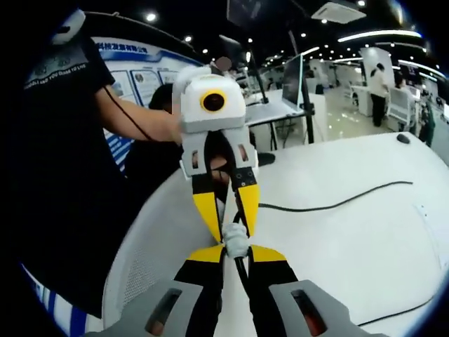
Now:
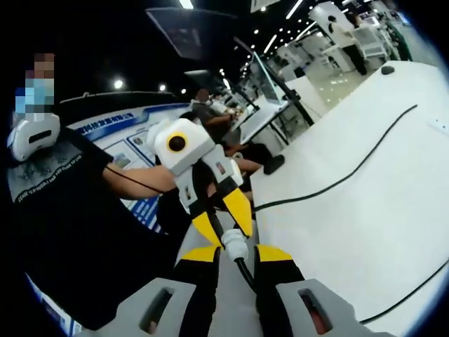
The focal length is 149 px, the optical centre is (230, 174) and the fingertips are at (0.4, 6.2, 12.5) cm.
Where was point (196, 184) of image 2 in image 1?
[206, 155]
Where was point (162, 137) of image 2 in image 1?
[199, 88]
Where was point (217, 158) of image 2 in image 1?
[241, 139]
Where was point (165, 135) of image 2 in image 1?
[205, 88]
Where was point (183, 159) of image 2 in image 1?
[207, 120]
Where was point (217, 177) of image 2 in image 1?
[236, 161]
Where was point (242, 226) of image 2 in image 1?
[249, 224]
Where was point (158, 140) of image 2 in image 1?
[194, 88]
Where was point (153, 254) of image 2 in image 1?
[116, 202]
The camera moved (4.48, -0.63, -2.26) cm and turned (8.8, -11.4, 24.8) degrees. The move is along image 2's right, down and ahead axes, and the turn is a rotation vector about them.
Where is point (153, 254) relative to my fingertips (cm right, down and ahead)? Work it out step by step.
In image 1: (116, 202)
Lens distortion: too large to triangulate
Depth ~ 25.2 cm
Right of the camera ~ -16.6 cm
Down from the camera ~ 17.1 cm
Offset = (right, down, depth) - fingertips = (-16.6, 17.1, 25.2) - (0.4, 6.2, 12.5) = (-17.0, 10.9, 12.7) cm
If I closed now, would that point be between the fingertips? no
